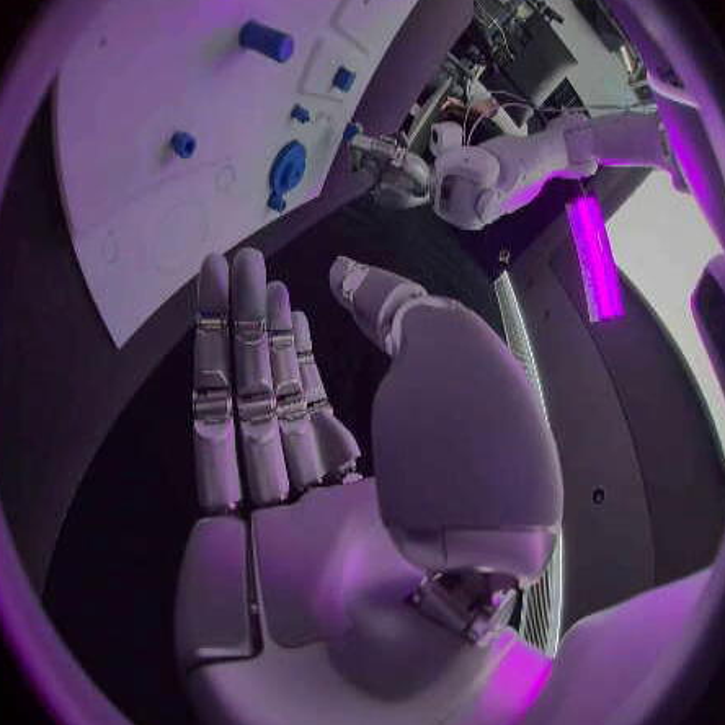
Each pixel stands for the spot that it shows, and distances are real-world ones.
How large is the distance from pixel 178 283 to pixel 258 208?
0.426 ft

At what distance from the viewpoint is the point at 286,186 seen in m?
0.24

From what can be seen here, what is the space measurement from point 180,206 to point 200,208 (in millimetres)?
25

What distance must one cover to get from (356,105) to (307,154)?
4.86 inches

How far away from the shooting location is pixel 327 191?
0.46m

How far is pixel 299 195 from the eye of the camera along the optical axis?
32.8cm

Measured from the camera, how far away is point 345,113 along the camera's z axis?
0.857 feet

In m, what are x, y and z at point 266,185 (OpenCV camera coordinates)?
(-0.121, -0.178, 0.227)

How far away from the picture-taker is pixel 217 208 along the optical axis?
0.17 meters

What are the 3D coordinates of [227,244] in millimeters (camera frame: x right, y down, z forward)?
(-169, -118, 230)

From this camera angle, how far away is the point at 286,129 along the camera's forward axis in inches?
7.34

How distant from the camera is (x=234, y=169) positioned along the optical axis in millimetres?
162

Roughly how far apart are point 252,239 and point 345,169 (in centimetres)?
31.0

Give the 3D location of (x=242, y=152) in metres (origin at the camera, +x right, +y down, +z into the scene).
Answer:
(-0.117, -0.162, 0.156)

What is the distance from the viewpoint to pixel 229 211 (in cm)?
19.5

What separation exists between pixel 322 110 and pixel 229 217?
0.17 meters

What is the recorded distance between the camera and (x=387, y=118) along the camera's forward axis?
1.414ft
